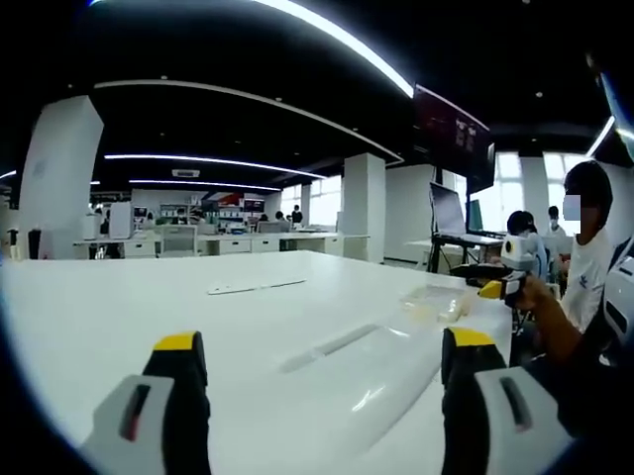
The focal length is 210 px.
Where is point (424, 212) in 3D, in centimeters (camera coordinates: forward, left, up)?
(447.2, -239.6, 59.3)

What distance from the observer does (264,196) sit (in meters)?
6.02

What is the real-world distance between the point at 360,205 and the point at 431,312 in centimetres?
417.0

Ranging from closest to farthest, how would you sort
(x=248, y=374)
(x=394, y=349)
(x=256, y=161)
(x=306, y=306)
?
(x=248, y=374) < (x=394, y=349) < (x=306, y=306) < (x=256, y=161)

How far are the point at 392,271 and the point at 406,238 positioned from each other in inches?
173.34

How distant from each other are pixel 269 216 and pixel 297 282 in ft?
18.61

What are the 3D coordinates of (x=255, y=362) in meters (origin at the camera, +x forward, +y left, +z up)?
(0.220, 0.085, -0.158)

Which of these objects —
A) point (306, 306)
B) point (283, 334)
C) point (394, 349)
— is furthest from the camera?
point (306, 306)

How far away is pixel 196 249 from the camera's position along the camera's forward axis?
197.7cm

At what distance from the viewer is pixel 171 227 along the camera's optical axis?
5.843ft

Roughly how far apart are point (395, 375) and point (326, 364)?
87mm

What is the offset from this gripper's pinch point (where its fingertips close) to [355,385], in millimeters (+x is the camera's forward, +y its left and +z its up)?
(62, -39, -112)

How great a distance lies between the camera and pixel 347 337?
0.30m

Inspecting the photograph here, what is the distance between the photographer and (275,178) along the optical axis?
5.84 metres

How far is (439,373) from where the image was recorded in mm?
183

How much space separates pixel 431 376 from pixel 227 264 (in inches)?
31.40

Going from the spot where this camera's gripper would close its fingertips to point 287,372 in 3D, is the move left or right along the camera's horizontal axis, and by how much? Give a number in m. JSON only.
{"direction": "left", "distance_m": 0.038}

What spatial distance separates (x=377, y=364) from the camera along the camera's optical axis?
0.733 feet

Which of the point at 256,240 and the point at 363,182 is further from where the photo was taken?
the point at 363,182

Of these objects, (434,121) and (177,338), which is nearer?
(177,338)

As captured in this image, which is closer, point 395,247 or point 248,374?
point 248,374

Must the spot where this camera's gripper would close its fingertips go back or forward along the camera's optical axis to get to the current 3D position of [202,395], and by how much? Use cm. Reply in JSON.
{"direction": "back", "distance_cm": 6.7}

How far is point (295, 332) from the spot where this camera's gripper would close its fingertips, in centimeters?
22.0

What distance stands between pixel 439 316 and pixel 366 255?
13.027 ft

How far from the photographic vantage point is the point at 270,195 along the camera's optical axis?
6015 millimetres

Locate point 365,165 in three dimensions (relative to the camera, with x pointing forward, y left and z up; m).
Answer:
(4.327, -0.935, 1.571)

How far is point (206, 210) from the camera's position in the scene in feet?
16.64
